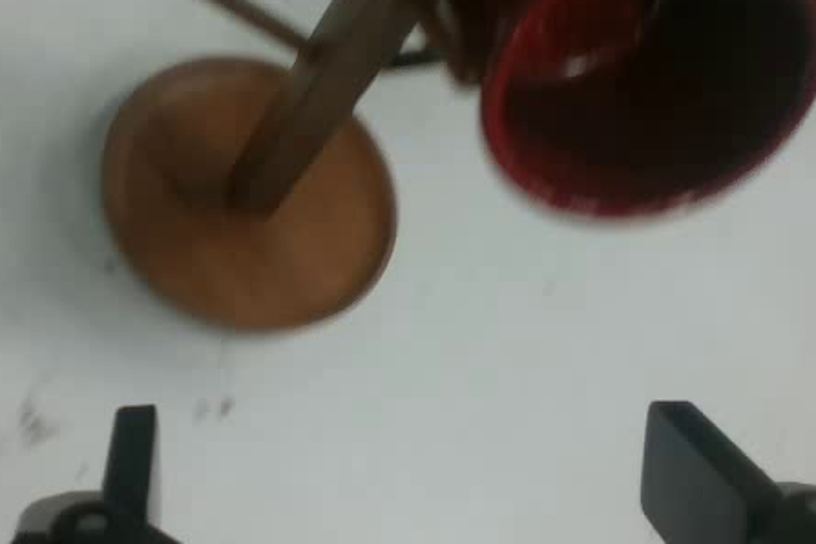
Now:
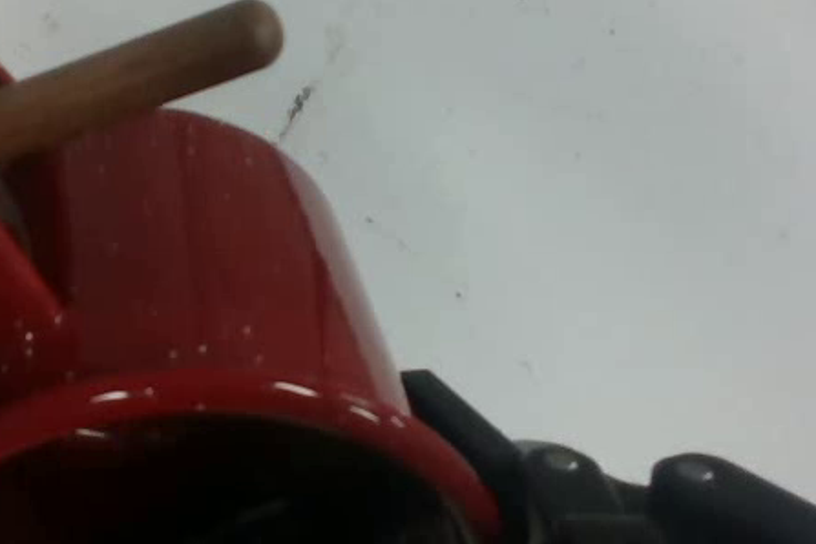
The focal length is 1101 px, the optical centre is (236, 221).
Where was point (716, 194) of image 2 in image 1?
hidden
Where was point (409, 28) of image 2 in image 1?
out of view
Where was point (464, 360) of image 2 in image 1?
hidden
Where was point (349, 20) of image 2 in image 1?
out of view
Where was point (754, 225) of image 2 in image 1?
hidden
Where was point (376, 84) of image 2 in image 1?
out of view
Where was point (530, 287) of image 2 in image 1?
hidden
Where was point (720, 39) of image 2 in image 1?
out of view
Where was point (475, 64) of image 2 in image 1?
out of view
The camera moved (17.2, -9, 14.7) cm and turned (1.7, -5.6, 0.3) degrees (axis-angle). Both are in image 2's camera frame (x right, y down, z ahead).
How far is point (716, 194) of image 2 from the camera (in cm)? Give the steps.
Match in image 1: hidden, so can't triangulate
Depth ≈ 51.7 cm
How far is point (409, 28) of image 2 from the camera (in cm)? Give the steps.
Match in image 1: out of view, so can't triangulate
Depth ≈ 52.7 cm
